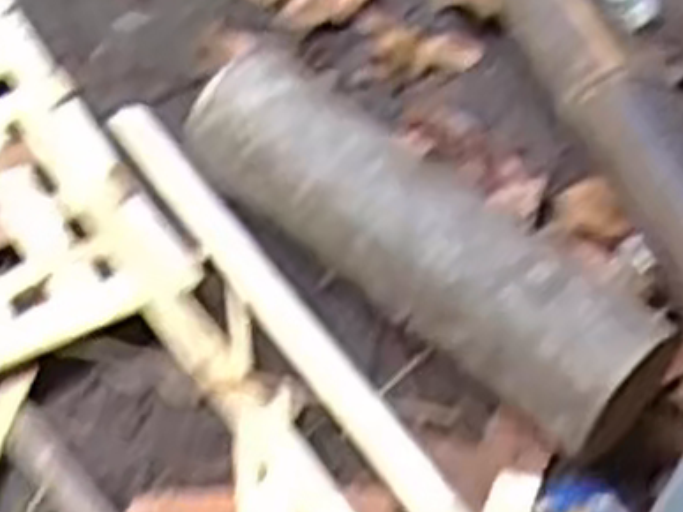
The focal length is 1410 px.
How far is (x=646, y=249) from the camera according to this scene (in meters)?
0.798

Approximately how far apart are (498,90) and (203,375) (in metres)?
0.323

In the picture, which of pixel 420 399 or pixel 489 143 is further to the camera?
pixel 489 143

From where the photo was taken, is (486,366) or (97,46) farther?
(97,46)

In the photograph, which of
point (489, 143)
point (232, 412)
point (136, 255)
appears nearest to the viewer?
point (232, 412)

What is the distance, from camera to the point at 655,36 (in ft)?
3.107

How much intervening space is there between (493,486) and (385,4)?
40.0 cm

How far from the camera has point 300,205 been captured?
775 mm

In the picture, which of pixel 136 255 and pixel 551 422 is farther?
pixel 136 255

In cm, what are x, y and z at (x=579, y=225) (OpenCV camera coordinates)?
(14.2, -1.9, 85.0)

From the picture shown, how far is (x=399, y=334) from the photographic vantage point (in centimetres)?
75.9

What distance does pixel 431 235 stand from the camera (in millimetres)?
739

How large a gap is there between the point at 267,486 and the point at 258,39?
0.362m

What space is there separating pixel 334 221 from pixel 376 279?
0.128ft

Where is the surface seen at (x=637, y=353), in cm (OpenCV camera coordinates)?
(14.3, 4.7, 69.0)

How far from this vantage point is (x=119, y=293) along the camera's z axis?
0.754 meters

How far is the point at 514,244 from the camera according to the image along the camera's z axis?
74.6 cm

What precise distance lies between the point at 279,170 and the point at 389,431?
0.523 feet

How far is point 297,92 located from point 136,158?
0.395 ft

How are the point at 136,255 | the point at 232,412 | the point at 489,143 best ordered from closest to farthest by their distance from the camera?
1. the point at 232,412
2. the point at 136,255
3. the point at 489,143

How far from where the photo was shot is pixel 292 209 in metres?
0.782

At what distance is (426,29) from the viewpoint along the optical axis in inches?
37.95

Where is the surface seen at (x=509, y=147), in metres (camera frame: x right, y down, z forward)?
(0.107, -0.069, 0.902)
